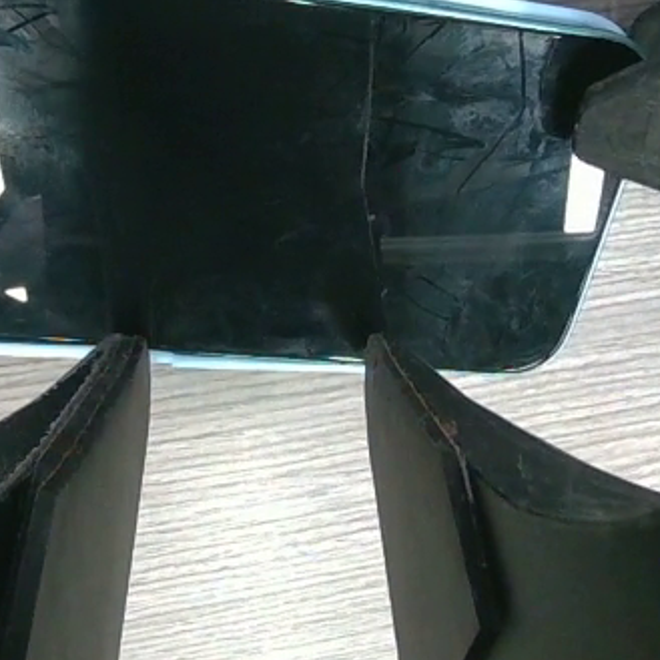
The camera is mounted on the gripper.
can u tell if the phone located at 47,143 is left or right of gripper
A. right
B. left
B
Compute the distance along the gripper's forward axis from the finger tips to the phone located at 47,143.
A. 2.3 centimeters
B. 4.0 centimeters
A
